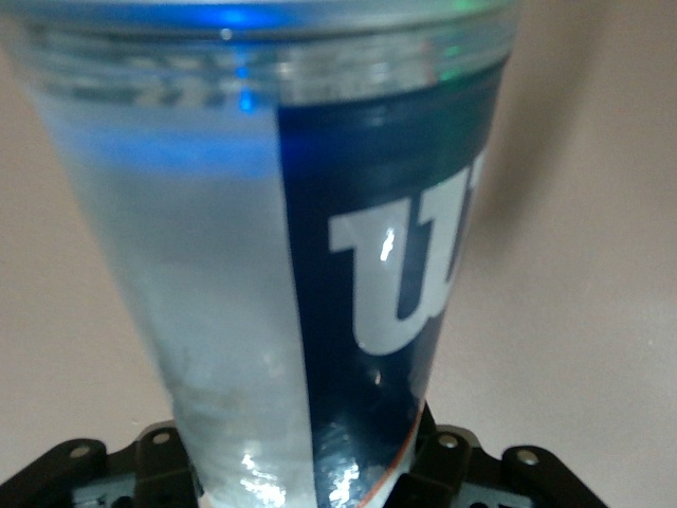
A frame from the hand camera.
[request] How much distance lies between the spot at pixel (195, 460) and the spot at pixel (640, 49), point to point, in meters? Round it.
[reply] My estimate is 0.16 m.
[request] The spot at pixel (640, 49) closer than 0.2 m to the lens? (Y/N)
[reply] Y
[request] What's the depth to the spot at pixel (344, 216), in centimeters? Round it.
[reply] Its depth is about 11 cm.
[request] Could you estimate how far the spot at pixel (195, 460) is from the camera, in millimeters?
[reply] I'd estimate 110 mm.
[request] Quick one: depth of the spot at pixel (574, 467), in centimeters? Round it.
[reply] Estimated at 26 cm.
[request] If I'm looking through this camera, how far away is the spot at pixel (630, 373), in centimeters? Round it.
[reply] Looks like 20 cm.
